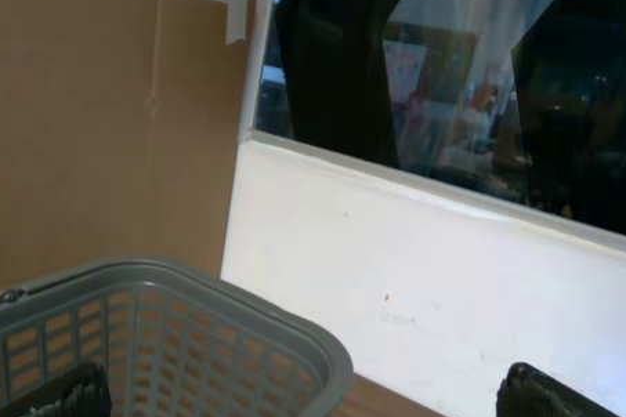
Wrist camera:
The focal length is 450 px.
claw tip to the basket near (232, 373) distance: 41 centimeters
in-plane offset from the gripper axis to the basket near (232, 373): left by 7 centimeters / down by 28 centimeters
